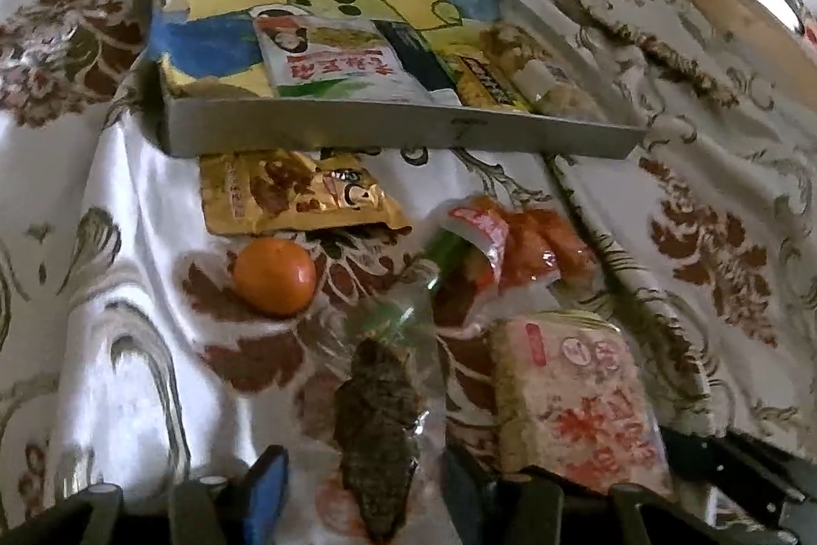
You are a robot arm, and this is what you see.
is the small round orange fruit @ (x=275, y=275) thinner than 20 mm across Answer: no
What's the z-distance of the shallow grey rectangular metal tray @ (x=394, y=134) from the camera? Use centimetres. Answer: 27.7 cm
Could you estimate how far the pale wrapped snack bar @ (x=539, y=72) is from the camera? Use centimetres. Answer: 34.9 cm
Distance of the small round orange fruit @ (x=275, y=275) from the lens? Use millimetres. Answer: 201 mm
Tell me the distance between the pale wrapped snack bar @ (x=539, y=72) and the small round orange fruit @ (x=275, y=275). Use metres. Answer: 0.292 m
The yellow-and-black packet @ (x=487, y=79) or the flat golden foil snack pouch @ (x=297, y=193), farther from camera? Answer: the yellow-and-black packet
